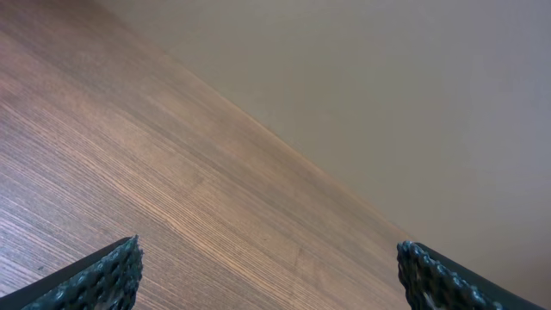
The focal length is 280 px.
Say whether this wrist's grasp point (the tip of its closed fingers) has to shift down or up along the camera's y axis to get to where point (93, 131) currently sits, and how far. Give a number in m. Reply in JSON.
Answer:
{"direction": "up", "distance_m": 0.062}

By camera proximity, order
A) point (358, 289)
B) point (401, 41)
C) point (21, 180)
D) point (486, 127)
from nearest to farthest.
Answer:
1. point (21, 180)
2. point (358, 289)
3. point (401, 41)
4. point (486, 127)

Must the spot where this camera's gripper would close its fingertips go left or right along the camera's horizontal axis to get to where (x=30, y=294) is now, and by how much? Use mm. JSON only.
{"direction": "left", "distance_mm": 50}

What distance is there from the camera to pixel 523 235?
62.9cm

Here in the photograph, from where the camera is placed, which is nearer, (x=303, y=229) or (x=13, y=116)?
(x=13, y=116)

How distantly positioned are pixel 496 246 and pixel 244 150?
638 millimetres

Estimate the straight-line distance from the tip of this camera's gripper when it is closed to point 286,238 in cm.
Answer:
30.3

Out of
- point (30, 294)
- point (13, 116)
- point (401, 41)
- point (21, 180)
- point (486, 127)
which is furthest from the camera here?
point (486, 127)

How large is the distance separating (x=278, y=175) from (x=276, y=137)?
0.143 metres

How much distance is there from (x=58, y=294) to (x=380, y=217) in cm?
67.3

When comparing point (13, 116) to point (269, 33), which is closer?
point (13, 116)

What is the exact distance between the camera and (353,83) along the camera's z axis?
0.562m

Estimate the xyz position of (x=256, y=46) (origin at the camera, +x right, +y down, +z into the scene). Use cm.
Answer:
(-3.9, -22.2, 56.4)

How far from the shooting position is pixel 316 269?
1.246ft

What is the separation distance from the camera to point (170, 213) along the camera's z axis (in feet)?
0.988

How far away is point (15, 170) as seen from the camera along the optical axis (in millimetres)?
236

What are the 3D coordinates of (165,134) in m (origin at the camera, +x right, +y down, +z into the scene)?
(-0.158, -0.030, 0.397)

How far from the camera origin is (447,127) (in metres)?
0.563

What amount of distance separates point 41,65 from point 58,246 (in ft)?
0.856

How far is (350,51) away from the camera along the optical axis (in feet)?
1.767

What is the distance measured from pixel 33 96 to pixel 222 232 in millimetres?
257

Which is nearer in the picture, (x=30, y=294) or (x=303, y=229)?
(x=30, y=294)

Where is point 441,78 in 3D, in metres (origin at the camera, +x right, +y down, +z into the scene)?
(0.315, -0.148, 0.530)

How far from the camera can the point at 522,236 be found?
2.069ft

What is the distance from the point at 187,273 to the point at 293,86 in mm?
428

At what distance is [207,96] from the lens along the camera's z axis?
56.7 cm

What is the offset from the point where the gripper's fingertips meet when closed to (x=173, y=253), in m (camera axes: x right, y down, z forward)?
(-0.099, 0.061, 0.174)
